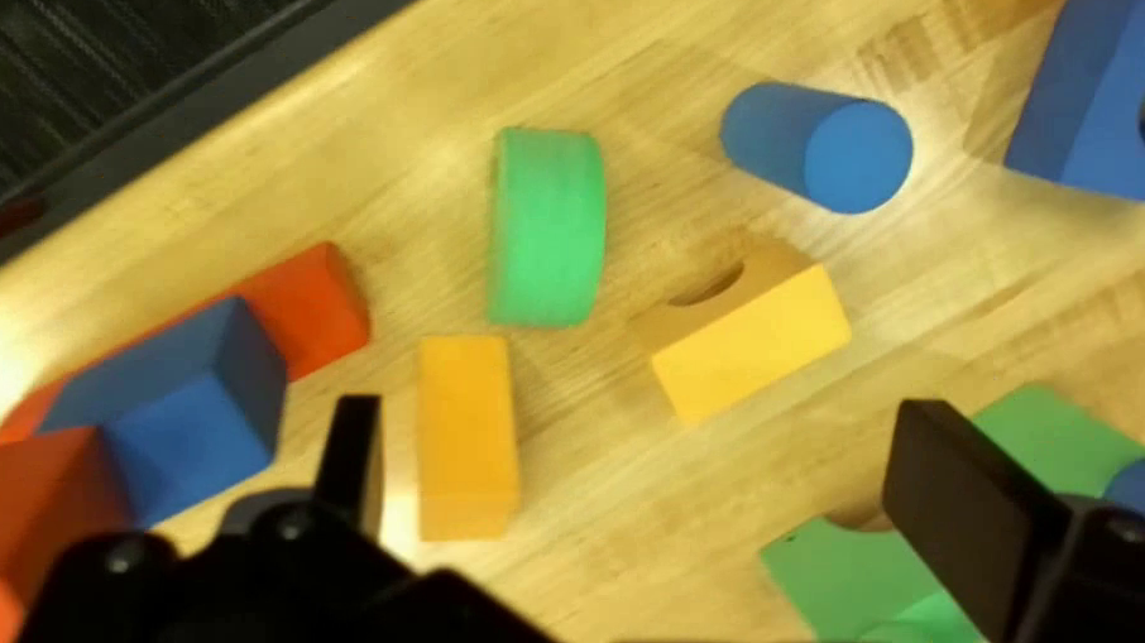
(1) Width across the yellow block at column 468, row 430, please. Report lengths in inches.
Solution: 1.6
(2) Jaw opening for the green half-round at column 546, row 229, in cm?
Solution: 4.3
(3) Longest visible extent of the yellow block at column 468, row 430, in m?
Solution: 0.090
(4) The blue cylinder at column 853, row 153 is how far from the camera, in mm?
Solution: 301
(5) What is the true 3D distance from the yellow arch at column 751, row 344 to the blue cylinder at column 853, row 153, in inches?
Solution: 3.6
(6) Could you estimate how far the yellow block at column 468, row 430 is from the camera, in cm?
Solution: 37.4
